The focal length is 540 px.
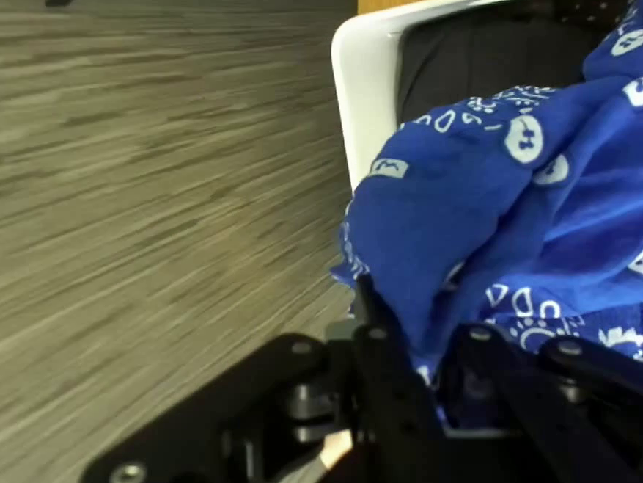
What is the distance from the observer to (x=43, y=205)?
17.27 inches

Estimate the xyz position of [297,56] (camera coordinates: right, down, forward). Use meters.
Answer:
(-0.034, -0.254, 0.737)

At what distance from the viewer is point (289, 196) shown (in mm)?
735

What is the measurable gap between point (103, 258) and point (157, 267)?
0.064 metres

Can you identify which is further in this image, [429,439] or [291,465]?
[291,465]

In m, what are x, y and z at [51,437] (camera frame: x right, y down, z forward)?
(-0.240, 0.174, 0.469)

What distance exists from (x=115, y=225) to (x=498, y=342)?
0.442 metres

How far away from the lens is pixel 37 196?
1.419 feet

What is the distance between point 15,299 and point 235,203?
0.274 metres

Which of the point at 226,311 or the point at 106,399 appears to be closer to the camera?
the point at 106,399

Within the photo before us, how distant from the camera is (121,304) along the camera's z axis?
51.3cm

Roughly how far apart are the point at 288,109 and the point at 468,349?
0.634m

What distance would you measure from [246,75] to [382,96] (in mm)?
231

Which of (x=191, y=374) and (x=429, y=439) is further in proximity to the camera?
(x=191, y=374)

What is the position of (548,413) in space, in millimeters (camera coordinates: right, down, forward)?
(39, 29, 94)

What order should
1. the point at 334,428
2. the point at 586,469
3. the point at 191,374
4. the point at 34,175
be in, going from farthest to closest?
the point at 191,374 → the point at 34,175 → the point at 334,428 → the point at 586,469

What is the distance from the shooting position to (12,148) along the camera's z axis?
16.19 inches

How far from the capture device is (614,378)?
0.112m

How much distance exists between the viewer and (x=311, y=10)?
0.761 m

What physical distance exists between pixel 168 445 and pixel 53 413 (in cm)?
45.0

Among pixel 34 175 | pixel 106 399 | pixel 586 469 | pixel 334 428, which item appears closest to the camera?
pixel 586 469

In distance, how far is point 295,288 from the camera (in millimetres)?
762

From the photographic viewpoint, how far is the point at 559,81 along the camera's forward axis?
0.415 metres
